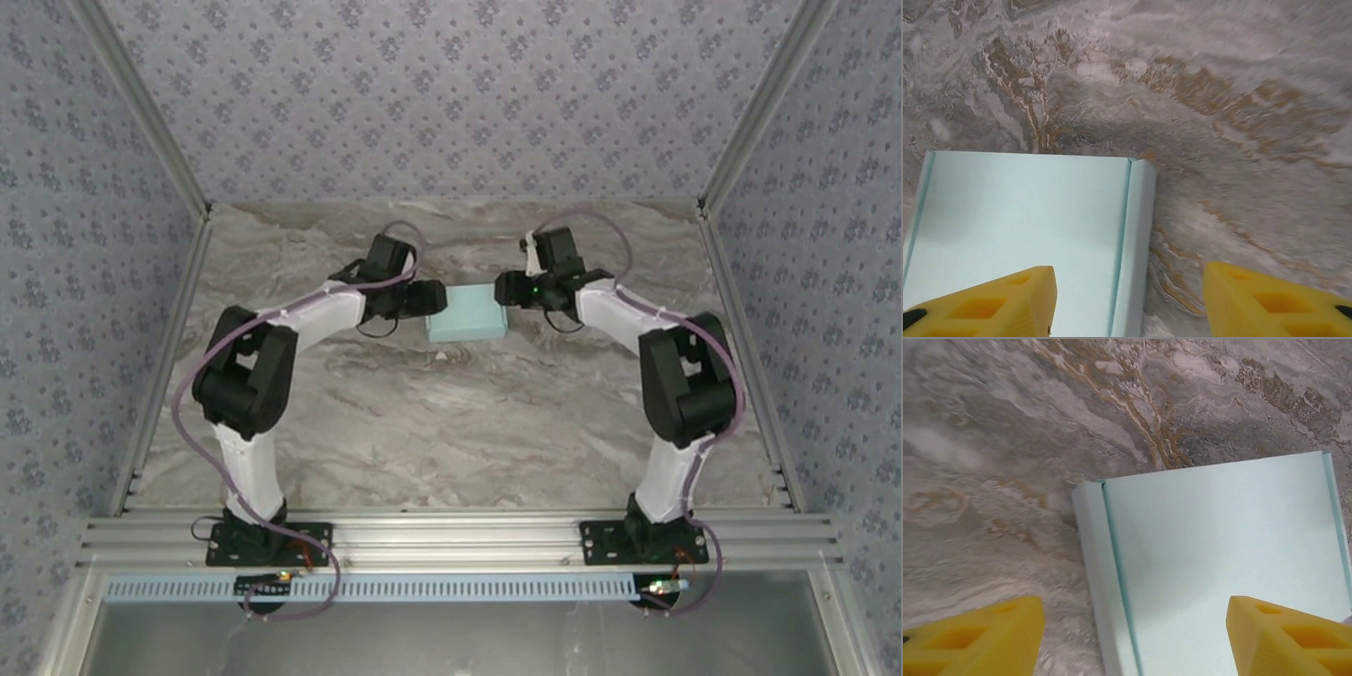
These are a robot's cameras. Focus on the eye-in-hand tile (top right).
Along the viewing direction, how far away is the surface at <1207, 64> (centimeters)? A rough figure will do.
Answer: 18
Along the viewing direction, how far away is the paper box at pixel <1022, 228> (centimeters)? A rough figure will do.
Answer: 16
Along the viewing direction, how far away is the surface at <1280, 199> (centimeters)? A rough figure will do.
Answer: 15
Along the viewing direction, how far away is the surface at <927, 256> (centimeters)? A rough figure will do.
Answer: 18
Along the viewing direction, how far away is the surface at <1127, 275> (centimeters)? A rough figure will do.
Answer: 14
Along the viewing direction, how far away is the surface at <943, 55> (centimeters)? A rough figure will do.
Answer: 27
